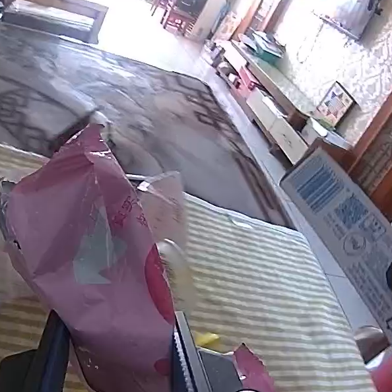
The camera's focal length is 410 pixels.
Tell me the distance between the spot at pixel (197,370) and the crumpled pink wrapper @ (103,262). Report lengths in cm.
Roughly 4.0 centimetres in a straight line.
Is the spot at pixel (364,270) farther from the camera than the crumpled pink wrapper @ (103,262), or is it the other way around?
The spot at pixel (364,270) is deeper.
If I'm looking through this camera, how far away is the spot at pixel (385,68) in cm?
Its depth is about 266.6 centimetres.
